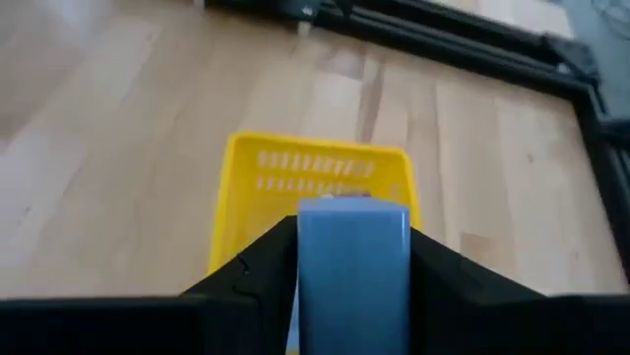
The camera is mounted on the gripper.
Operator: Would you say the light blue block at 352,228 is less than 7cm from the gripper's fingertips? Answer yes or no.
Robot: yes
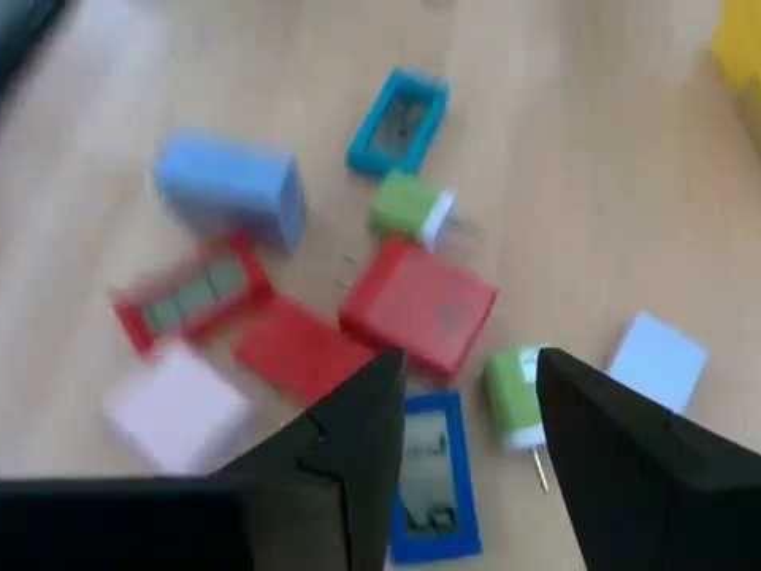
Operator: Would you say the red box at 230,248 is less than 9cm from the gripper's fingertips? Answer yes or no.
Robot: no
